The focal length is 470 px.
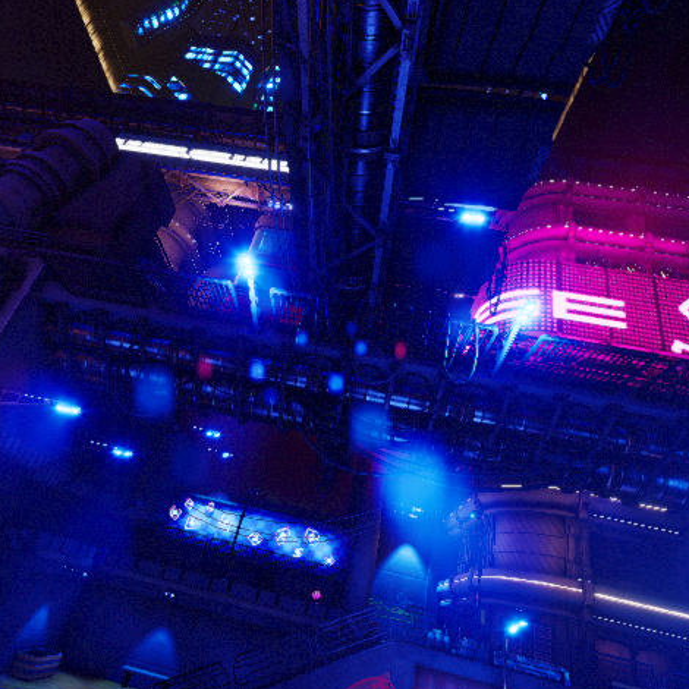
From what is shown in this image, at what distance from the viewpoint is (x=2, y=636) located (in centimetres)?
1705

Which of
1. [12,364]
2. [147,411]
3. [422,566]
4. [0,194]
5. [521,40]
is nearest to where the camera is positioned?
[521,40]

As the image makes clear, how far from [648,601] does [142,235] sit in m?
32.6

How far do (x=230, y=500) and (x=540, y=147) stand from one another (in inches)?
1084

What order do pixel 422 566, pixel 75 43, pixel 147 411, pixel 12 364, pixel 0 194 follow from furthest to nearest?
pixel 75 43 → pixel 422 566 → pixel 147 411 → pixel 0 194 → pixel 12 364

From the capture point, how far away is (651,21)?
55.3 m

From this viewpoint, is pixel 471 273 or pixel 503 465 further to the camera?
pixel 471 273

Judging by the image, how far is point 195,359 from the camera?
15.1 meters

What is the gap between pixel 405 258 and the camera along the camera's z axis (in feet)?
68.1

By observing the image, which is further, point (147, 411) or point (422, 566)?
point (422, 566)

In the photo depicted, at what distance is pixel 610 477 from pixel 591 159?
3936cm

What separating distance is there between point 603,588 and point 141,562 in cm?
2261

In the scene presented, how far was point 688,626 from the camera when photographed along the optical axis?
21.8m

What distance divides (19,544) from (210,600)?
29.6 feet

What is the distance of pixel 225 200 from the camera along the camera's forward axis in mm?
47810

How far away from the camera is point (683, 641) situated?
21.8 m

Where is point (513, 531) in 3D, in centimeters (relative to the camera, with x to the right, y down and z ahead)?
(910, 1015, 2573)

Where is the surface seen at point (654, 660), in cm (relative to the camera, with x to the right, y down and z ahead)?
(1423, 1459, 2213)

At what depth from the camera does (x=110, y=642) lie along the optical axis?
2137 cm

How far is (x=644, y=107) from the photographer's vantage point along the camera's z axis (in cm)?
6169

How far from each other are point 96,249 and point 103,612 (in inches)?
700

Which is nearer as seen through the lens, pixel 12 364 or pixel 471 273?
pixel 12 364

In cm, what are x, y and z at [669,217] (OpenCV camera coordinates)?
(2370, -925, 3625)
